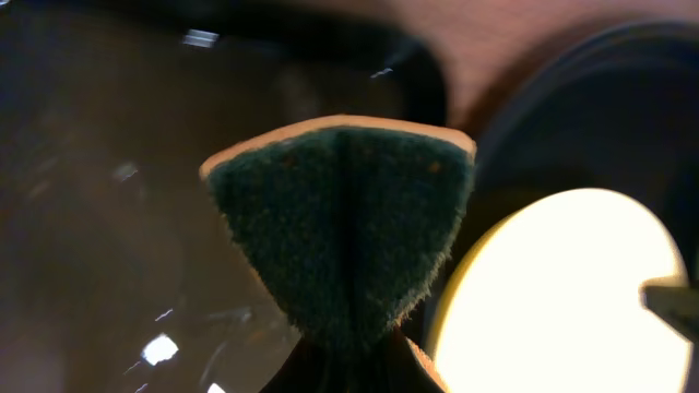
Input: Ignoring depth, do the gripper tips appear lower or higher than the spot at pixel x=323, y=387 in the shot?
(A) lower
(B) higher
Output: B
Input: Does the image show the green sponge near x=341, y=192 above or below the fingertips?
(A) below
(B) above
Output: B
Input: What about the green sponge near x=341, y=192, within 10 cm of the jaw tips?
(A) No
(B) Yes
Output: B
